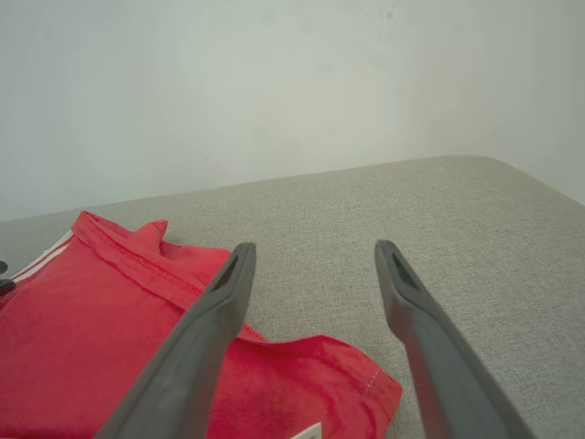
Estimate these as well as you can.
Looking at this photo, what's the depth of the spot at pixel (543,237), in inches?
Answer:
approximately 9.8 inches
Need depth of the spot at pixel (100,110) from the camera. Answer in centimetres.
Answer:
approximately 58.3 centimetres
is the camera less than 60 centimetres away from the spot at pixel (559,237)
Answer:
yep
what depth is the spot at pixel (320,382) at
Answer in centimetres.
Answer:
approximately 16.9 centimetres
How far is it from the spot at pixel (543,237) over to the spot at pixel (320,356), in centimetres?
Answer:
approximately 23.4 centimetres
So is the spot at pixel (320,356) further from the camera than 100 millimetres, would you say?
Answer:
yep
